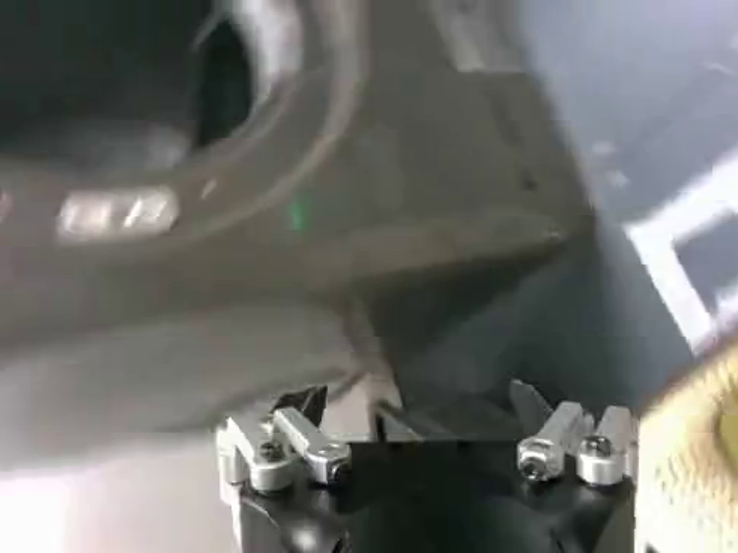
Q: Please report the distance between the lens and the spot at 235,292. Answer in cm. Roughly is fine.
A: 45 centimeters
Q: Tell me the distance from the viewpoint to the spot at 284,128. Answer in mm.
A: 489 millimeters
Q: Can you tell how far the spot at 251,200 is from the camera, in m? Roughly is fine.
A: 0.46 meters
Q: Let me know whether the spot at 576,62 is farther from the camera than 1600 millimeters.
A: no
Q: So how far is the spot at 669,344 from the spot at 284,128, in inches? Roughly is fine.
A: 21 inches
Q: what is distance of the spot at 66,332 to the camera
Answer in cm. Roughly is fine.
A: 38 centimeters
